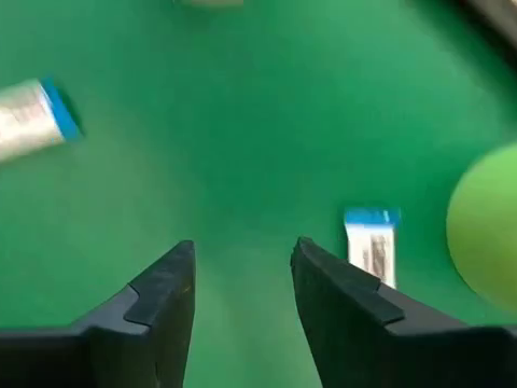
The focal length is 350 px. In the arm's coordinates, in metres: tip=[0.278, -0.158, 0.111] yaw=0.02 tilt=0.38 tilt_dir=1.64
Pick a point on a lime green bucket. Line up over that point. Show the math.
Lime green bucket: at (504, 224)
Where the gripper would land: (234, 227)
Error right in the image ≈ 0.143 m
Error up in the image ≈ 0.004 m
Image right, in the arm's axes = (cos(yaw), sin(yaw)) = (cos(0.02), sin(0.02)) = (1.000, 0.020)
Image up, in the arm's axes = (-sin(yaw), cos(yaw)) = (-0.020, 1.000)
Move = error right * image right + error up * image up = 0.143 * (1.000, 0.020) + 0.004 * (-0.020, 1.000) = (0.143, 0.007) m
Goal = tip + move = (0.278, -0.158) + (0.143, 0.007) = (0.421, -0.151) m
Length of the move = sqrt(0.143^2 + 0.007^2) = 0.143 m
Lined up before moving (within 0.02 m)? 0.143 >= 0.02, so no
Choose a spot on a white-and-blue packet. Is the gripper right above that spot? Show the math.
White-and-blue packet: at (368, 245)
Where the gripper would land: (234, 227)
Error right in the image ≈ 0.083 m
Error up in the image ≈ -0.010 m
Image right, in the arm's axes = (cos(yaw), sin(yaw)) = (cos(0.02), sin(0.02)) = (1.000, 0.020)
Image up, in the arm's axes = (-sin(yaw), cos(yaw)) = (-0.020, 1.000)
Move = error right * image right + error up * image up = 0.083 * (1.000, 0.020) + (-0.010) * (-0.020, 1.000) = (0.083, -0.008) m
Goal = tip + move = (0.278, -0.158) + (0.083, -0.008) = (0.361, -0.166) m
Length of the move = sqrt(0.083^2 + (-0.008)^2) = 0.083 m
Lined up (within 0.02 m)? 0.083 >= 0.02, so no
